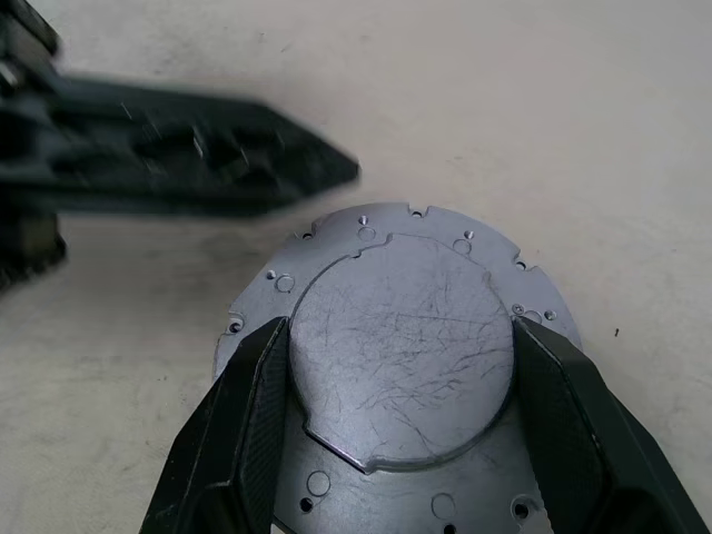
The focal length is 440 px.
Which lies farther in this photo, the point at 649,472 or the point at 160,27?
the point at 160,27

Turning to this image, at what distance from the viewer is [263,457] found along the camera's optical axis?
0.238ft

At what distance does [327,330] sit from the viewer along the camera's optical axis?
99mm

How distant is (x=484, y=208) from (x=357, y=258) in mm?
65

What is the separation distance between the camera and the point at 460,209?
6.03 inches

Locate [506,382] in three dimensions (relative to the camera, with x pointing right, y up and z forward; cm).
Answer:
(3.3, -2.5, 9.3)

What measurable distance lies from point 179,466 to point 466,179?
0.131m

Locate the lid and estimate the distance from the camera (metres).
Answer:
[399, 368], 0.094 metres

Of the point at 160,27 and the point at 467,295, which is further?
the point at 160,27

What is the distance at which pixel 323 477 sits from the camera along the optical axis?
8.6cm

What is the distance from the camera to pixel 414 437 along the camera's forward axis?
8.7cm

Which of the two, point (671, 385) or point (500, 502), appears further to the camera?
point (671, 385)

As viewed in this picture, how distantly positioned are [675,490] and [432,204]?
109 millimetres

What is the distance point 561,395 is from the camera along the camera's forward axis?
0.076 meters

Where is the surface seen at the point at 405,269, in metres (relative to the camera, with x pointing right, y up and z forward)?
(0.013, -0.001, 0.107)

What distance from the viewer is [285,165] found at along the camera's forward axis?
4.37 inches

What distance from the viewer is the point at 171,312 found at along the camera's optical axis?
13.0 cm

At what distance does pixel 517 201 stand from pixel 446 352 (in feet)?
0.265
